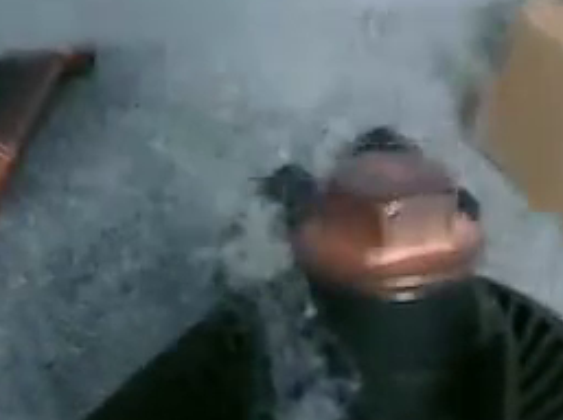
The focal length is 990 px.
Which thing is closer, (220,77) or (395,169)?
(395,169)

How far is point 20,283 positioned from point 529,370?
15.2cm

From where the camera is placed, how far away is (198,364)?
10.6 cm

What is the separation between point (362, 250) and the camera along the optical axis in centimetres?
10.4

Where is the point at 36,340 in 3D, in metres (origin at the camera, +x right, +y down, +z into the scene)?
(-0.051, 0.027, 0.226)

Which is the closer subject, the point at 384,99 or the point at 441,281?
the point at 441,281

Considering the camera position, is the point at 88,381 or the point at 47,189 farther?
the point at 47,189

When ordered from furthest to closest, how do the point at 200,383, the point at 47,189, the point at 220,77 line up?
the point at 220,77
the point at 47,189
the point at 200,383

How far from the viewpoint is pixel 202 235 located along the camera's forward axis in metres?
0.248

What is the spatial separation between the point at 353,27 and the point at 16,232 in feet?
0.401

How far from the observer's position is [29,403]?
216mm

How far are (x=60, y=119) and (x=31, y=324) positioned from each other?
0.061m

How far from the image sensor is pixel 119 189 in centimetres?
25.4

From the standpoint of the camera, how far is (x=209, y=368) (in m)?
0.106

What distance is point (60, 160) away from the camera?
257mm

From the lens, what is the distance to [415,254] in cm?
10.4

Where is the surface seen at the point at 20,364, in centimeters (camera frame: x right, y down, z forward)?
(-5.3, 3.1, 22.1)

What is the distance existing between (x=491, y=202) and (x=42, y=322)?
118 mm

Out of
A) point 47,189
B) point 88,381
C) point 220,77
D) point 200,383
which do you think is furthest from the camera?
point 220,77

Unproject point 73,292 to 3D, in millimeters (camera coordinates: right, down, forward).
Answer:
(-45, 18, 234)

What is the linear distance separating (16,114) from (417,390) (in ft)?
0.557

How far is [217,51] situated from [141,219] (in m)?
0.066

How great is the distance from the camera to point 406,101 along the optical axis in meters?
0.290
